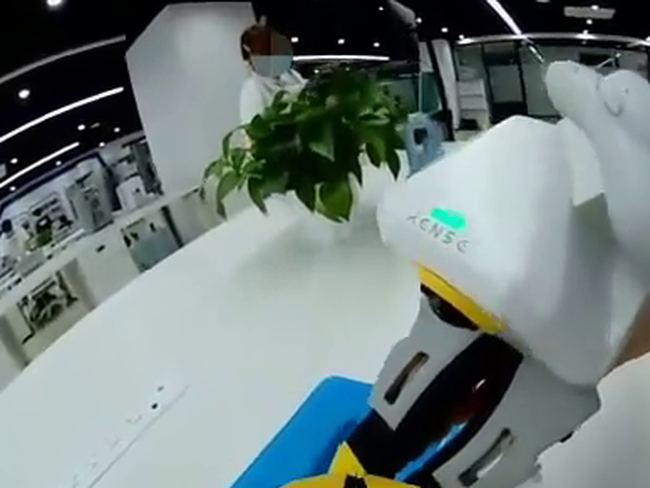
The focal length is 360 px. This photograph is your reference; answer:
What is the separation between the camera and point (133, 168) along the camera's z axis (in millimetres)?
4303

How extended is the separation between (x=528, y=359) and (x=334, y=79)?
600 mm

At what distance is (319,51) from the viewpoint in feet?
14.926

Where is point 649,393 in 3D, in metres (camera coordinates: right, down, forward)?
(0.292, 0.121, 0.196)

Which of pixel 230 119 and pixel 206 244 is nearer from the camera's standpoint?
pixel 206 244

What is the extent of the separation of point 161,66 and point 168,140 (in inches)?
27.24

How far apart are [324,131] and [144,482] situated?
52.0cm

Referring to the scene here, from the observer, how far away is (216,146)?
2.780 metres

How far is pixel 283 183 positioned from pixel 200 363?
1.031 ft

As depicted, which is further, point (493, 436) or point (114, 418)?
point (114, 418)

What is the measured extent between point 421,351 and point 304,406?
158 millimetres

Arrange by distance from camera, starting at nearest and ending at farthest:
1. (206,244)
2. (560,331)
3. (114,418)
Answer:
1. (560,331)
2. (114,418)
3. (206,244)

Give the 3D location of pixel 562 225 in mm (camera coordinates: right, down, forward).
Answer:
(48, -6, 61)

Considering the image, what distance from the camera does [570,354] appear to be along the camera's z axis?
0.064 metres

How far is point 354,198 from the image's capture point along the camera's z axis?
610 mm

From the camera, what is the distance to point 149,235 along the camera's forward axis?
328.1 centimetres

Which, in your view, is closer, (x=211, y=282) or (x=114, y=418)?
(x=114, y=418)

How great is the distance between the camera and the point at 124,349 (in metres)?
0.538

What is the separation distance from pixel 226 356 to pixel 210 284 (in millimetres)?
275

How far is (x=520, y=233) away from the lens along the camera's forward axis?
0.064 metres

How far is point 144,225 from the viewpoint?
3568mm

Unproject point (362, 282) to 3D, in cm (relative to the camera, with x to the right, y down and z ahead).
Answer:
(5.7, 5.8, 52.6)

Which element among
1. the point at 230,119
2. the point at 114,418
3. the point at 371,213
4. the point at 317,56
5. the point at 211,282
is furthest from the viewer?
the point at 317,56
